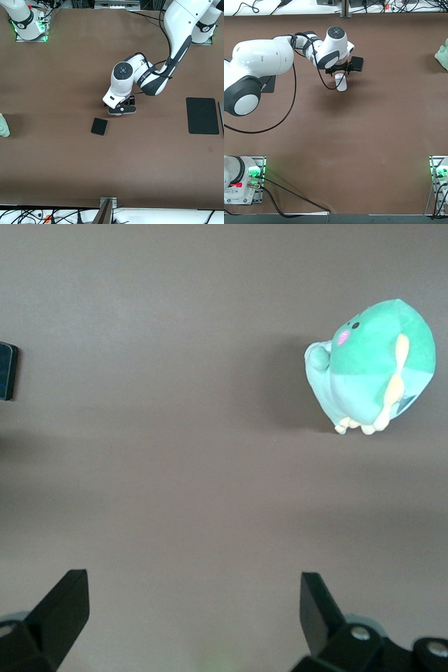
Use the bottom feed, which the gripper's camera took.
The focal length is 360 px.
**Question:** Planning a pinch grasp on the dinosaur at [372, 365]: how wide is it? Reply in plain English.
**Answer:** Just about 10.7 cm.

